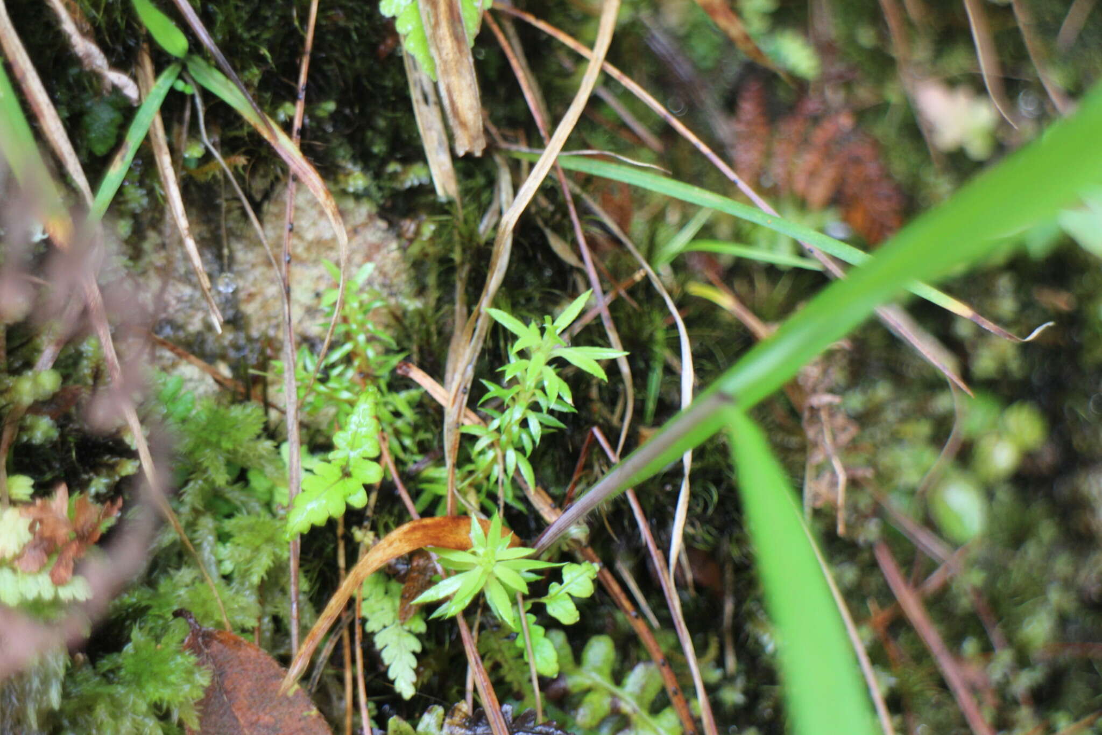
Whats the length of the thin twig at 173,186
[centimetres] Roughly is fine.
5 centimeters
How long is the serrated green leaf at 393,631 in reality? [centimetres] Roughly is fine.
2 centimeters
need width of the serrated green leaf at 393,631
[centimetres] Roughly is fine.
1 centimeter
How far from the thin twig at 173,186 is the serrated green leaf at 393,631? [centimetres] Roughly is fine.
9 centimeters
